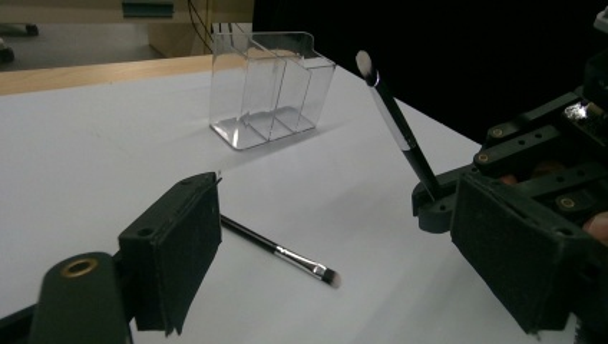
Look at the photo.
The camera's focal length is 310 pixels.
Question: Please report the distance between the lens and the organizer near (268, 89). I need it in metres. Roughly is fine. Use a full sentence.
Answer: Seen from the camera, the organizer near (268, 89) lies at a depth of 0.30 metres.

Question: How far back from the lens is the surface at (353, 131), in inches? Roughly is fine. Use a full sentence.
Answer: The depth of the surface at (353, 131) is 17 inches.

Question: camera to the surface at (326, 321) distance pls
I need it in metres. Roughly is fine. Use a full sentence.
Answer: From the viewpoint of this photo, the surface at (326, 321) is 0.21 metres away.

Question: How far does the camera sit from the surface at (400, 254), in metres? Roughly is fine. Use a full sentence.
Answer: In camera coordinates, the surface at (400, 254) has a depth of 0.27 metres.

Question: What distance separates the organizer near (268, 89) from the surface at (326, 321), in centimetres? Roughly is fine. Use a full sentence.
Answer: The distance from the organizer near (268, 89) to the surface at (326, 321) is 21 centimetres.

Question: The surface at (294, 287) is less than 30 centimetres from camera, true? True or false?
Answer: True

